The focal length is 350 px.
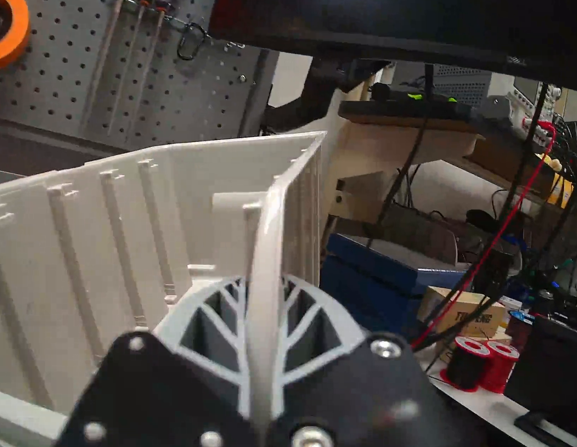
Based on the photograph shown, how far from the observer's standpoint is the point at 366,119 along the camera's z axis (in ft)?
2.342

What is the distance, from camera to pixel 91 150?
1.531 feet

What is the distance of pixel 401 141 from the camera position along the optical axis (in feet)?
2.203

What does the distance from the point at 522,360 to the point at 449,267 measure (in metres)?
0.224

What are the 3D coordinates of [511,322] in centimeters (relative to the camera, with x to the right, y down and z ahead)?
(44.2, 20.3, 67.0)

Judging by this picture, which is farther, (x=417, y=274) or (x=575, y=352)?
(x=417, y=274)

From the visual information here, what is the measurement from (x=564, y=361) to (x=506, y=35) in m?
0.450

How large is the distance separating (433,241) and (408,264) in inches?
9.90

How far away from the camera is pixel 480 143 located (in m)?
0.601

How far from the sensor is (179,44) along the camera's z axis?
1.574 feet

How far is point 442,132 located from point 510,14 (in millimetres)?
376

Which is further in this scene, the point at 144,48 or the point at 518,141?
the point at 518,141

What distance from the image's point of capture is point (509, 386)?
0.502 m

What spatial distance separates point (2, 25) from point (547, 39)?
1.889 ft

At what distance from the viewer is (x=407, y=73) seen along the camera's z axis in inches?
28.92

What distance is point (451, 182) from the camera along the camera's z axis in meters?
1.146

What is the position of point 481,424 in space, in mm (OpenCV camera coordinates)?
(255, 267, 435)

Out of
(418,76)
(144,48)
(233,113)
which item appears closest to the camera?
(144,48)

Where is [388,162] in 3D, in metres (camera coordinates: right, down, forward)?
(0.204, -0.121, 0.696)

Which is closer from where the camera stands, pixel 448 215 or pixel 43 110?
pixel 43 110

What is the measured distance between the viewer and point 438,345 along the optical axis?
563 millimetres

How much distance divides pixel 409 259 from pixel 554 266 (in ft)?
3.220

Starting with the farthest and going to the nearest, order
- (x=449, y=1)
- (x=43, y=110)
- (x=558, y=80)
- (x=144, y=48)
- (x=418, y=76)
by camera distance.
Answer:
1. (x=418, y=76)
2. (x=144, y=48)
3. (x=43, y=110)
4. (x=449, y=1)
5. (x=558, y=80)
